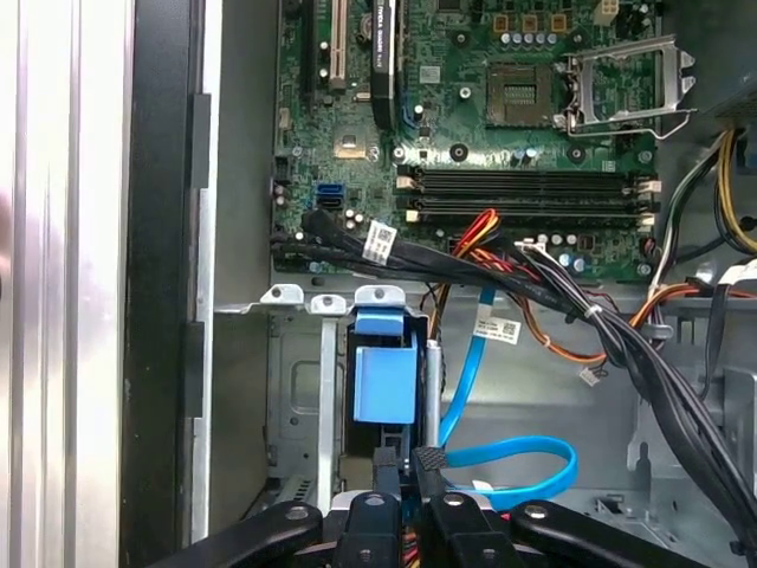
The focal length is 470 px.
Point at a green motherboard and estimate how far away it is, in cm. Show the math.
Pixel: (481, 91)
Endpoints: (276, 127), (655, 142)
Size in the image = sqrt((655 - 276)^2 + (142 - 127)^2) = 379 px
Actual size ≈ 24.3 cm
Distance from the camera = focal length * actual size / size in the image = 470 * 24.3 / 379 = 30.1 cm
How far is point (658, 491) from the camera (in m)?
0.292
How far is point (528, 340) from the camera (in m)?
0.316
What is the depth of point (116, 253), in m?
0.332
